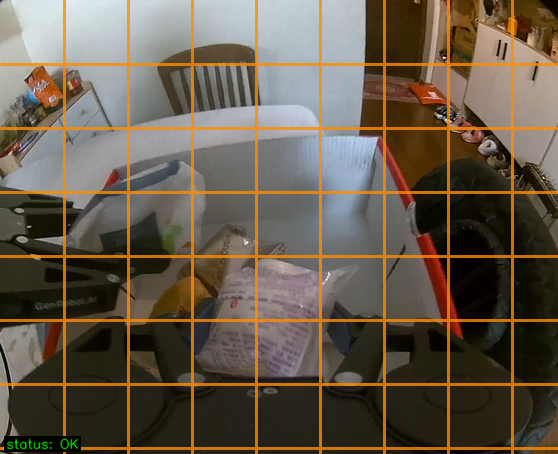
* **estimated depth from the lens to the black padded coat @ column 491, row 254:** 25.4cm
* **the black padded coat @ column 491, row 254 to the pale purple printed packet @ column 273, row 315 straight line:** 30.2cm
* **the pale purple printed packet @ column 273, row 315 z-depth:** 11.4cm
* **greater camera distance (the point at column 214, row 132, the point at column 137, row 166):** The point at column 214, row 132
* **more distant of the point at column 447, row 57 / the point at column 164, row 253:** The point at column 447, row 57
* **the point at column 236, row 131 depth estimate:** 42.0cm
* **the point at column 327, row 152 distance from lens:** 22.8cm
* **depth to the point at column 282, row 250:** 25.1cm
